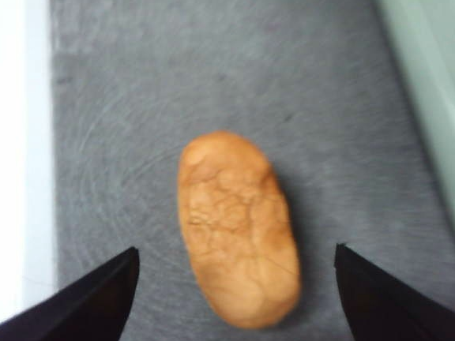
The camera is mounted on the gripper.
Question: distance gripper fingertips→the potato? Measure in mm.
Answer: 32mm

